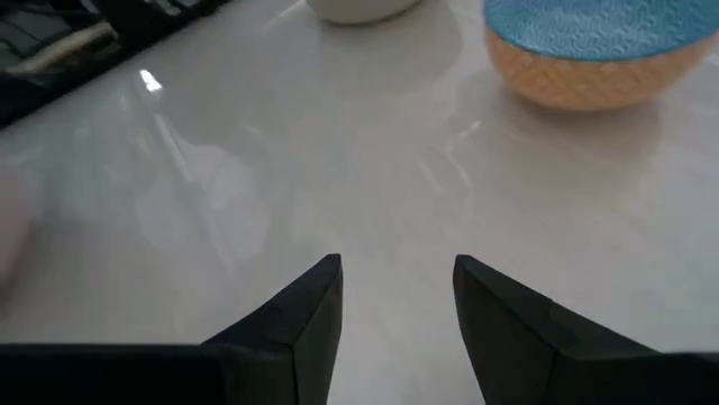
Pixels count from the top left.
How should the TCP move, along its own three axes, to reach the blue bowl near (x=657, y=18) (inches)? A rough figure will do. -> Right by 6 in, up by 3 in, forward by 5 in.
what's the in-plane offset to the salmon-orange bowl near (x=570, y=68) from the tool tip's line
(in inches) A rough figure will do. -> Right by 4 in, up by 2 in.
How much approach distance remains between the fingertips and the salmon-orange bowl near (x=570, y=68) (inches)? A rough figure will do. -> 4 in.
